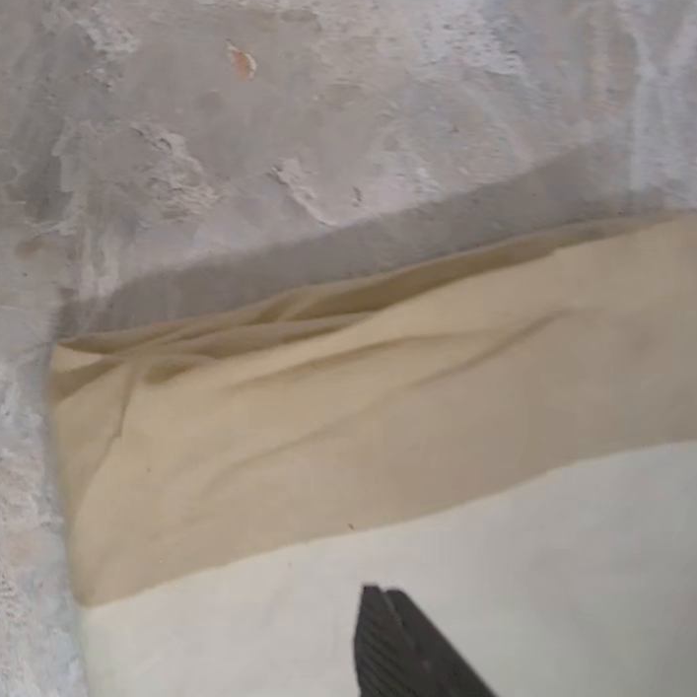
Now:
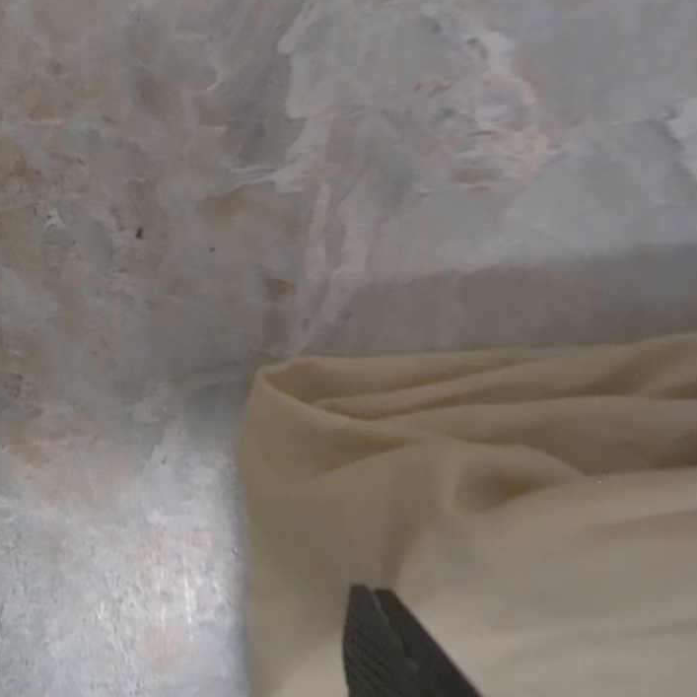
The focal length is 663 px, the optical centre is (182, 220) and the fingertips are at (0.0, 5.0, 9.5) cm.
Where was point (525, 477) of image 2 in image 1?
[184, 364]
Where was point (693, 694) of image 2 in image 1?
[314, 490]
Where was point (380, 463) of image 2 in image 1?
[112, 374]
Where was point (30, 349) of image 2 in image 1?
out of view
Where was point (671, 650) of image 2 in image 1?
[294, 461]
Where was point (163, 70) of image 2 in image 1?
out of view
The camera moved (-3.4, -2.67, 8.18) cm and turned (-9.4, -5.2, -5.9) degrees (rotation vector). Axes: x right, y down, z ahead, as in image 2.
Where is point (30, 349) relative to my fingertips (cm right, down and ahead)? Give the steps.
Match in image 1: out of view, so can't triangulate
Depth by eye ≈ 12.3 cm
Right of the camera ≈ -2.8 cm
Down from the camera ≈ 2.2 cm
From the fingertips = (right, down, depth) - fingertips = (-2.8, 2.2, 12.3) - (0.0, 5.0, 9.5) = (-2.8, -2.8, 2.8) cm
Between the fingers? no
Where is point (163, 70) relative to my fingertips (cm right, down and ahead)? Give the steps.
Match in image 1: out of view, so can't triangulate
Depth by eye ≈ 11.6 cm
Right of the camera = (x - centre x) · depth / focal length = (163 - 182) · 11.6 / 663 = -0.3 cm
Down from the camera = (y - centre y) · depth / focal length = (70 - 220) · 11.6 / 663 = -2.6 cm
From the fingertips = (right, down, depth) - fingertips = (-0.3, -2.6, 11.6) - (0.0, 5.0, 9.5) = (-0.3, -7.6, 2.1) cm
Between the fingers? no
